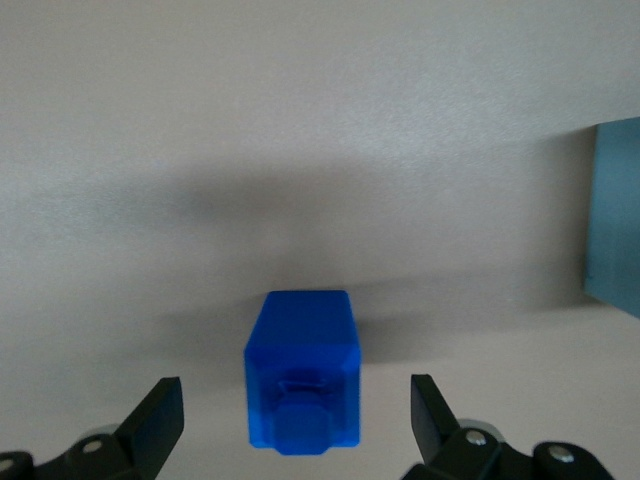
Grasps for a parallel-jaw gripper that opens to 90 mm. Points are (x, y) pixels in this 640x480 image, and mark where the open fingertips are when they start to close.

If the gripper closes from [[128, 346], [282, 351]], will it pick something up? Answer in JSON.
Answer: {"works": false, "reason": "finger_hits_object"}

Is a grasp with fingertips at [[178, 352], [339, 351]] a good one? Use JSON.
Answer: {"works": false, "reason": "finger_hits_object"}

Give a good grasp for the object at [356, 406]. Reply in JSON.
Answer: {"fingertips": [[228, 378], [383, 376]]}

